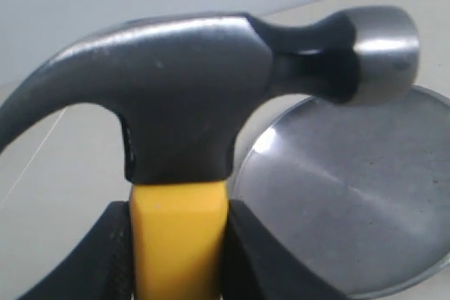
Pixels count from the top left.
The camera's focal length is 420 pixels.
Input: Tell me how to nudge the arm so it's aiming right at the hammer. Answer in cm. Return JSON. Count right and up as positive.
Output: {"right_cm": 0.0, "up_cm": 4.9}
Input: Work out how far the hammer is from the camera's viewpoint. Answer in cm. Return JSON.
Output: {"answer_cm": 8.7}
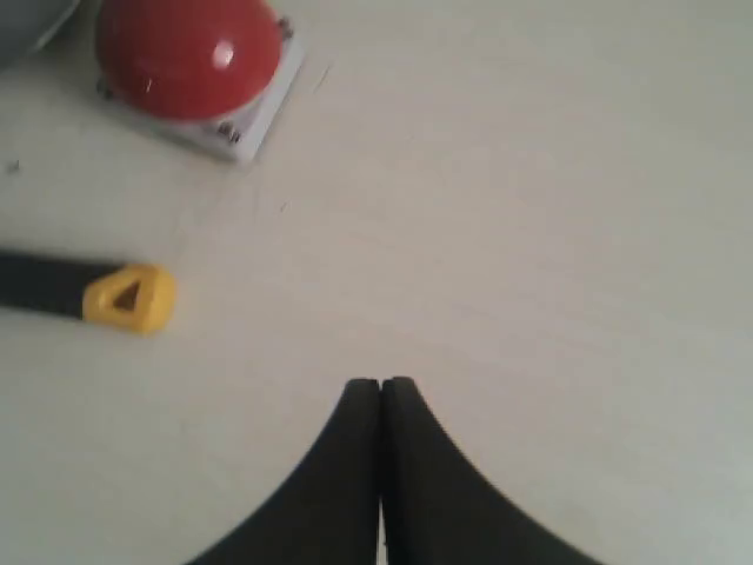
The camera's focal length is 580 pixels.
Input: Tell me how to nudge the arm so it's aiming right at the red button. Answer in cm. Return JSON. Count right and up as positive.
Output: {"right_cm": -8.7, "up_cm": 6.6}
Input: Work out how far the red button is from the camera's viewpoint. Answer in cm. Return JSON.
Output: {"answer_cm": 26.5}
